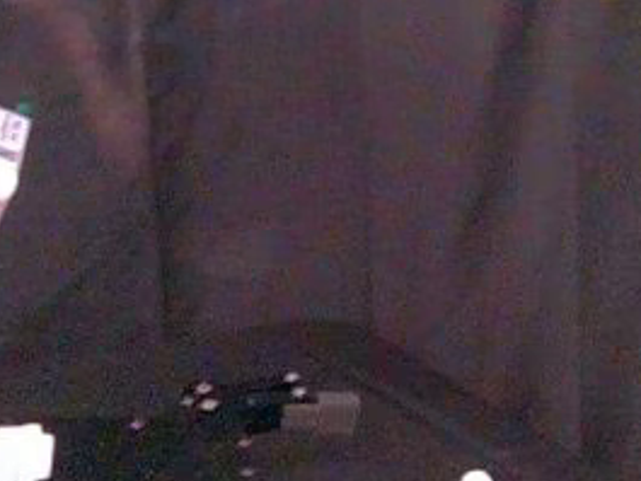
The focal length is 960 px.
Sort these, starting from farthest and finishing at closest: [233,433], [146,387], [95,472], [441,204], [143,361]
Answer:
[441,204] > [143,361] > [146,387] > [233,433] > [95,472]

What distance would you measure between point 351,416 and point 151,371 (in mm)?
395

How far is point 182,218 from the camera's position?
83.7 cm

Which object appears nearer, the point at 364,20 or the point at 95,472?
the point at 95,472

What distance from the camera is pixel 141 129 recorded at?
801 mm

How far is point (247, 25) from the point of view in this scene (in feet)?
2.637

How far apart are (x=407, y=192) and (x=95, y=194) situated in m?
0.275

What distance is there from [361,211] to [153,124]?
0.203 meters

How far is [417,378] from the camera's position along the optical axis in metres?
0.789

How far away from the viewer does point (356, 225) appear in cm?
88.4

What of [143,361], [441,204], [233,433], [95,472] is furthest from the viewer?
[441,204]

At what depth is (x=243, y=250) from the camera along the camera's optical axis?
86.6cm

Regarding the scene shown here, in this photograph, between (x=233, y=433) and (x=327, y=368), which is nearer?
(x=233, y=433)

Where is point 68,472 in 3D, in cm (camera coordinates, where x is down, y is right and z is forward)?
(8.9, -9.5, 36.9)

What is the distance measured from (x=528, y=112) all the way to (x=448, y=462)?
0.366 m

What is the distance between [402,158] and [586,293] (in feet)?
0.741

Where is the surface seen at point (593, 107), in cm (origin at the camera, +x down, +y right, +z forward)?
(-12.2, 25.1, 85.9)

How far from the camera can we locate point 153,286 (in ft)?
2.772

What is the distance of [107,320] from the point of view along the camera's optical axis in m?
0.836

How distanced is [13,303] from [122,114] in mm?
179

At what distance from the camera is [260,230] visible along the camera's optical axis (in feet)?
2.838

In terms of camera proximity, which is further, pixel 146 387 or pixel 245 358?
pixel 245 358

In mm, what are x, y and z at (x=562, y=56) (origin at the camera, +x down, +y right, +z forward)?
(-166, 219, 848)
